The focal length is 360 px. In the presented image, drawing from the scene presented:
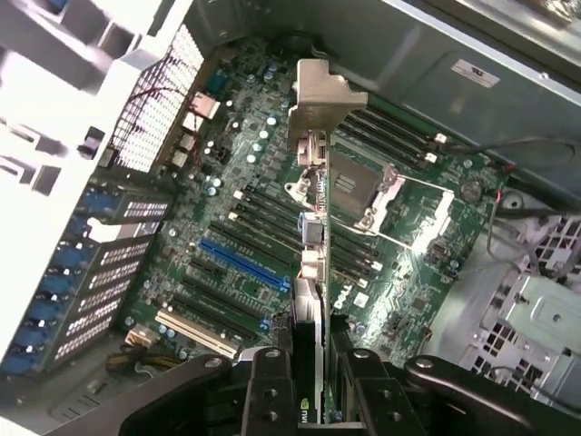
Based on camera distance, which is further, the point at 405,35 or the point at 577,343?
the point at 577,343

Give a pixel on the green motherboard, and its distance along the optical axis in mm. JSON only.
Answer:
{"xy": [264, 182], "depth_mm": 352}

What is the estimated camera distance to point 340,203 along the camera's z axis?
35.1 cm

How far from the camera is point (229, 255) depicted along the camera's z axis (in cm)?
34.6

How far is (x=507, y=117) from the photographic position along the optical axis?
27.2 cm

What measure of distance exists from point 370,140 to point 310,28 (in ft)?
0.377

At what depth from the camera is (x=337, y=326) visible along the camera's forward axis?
0.452 ft

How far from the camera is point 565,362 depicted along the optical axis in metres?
0.282

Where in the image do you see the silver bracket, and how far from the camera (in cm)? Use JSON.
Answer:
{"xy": [320, 101], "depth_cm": 11.7}

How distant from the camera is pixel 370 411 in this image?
3.04 inches

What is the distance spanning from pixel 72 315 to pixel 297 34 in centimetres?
29.1

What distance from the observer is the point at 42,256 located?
0.674 ft

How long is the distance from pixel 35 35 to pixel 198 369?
32.2 cm

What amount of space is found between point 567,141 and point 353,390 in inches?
10.42

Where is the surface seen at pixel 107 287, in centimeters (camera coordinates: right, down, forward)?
(-15.2, 5.4, 29.7)

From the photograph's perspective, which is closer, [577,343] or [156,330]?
[577,343]

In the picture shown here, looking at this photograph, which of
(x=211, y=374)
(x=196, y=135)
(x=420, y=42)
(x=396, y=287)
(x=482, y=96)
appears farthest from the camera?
(x=396, y=287)

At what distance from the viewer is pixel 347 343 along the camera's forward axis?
0.401 ft

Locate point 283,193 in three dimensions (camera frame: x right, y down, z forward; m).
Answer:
(-0.006, -0.029, 0.353)

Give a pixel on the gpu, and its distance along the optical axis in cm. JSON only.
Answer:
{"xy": [310, 273], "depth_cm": 15.1}
